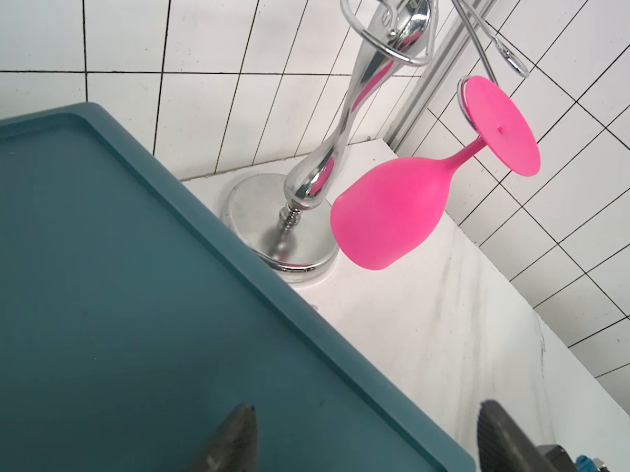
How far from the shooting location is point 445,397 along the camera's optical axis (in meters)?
0.403

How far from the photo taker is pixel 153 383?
0.110m

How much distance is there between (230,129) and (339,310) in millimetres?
237

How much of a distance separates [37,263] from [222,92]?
30.3cm

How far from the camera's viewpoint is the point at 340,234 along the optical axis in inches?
12.42

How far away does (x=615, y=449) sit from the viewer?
1.494ft

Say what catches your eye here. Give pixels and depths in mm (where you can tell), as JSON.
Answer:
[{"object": "pink glass", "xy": [389, 209]}, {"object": "chrome rack", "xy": [357, 88], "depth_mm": 280}]

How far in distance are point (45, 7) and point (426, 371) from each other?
451mm

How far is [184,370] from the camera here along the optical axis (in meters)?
0.114

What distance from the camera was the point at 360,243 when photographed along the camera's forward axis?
0.307 meters

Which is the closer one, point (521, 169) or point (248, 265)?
point (248, 265)

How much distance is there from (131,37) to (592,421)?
0.686 metres

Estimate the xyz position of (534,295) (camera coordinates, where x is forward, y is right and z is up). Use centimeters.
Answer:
(58.1, 38.4, -9.6)

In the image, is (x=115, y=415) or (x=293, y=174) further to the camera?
(x=293, y=174)

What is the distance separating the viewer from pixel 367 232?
0.297 metres

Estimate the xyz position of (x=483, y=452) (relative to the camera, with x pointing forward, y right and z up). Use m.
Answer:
(0.091, 0.044, -0.053)

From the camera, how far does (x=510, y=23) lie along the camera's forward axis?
48.0cm

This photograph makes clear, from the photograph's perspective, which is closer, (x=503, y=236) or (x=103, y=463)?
(x=103, y=463)
